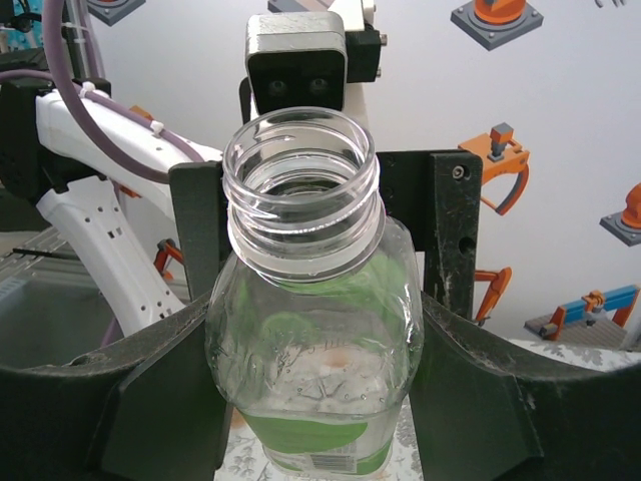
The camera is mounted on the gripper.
How much farther pixel (515, 142) is than pixel (374, 377) from the camera: 530 millimetres.
